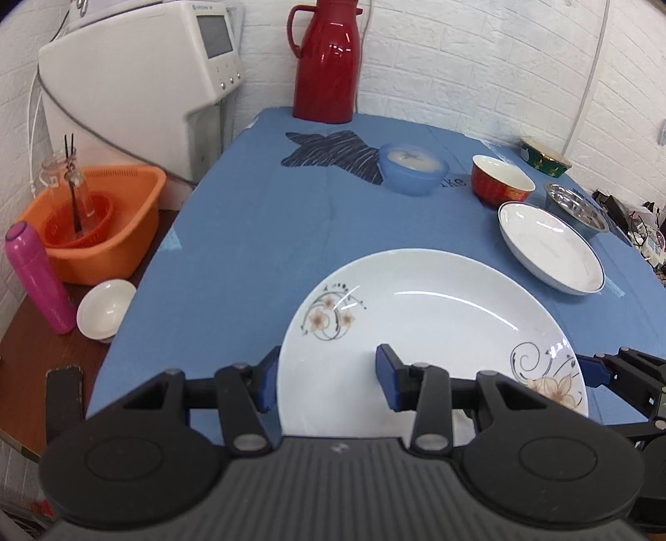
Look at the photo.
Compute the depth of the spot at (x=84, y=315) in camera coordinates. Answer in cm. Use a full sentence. The spot at (x=84, y=315) has a depth from the camera of 34.7 cm.
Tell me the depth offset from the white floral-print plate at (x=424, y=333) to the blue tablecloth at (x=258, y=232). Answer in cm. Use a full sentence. With the white floral-print plate at (x=424, y=333) set to zero depth, the blue tablecloth at (x=258, y=232) sits at 12.7 cm.
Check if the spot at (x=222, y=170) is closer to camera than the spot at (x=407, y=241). Nope
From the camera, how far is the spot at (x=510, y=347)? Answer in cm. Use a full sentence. From where the picture was taken, the spot at (x=510, y=347) is about 17.8 cm away.
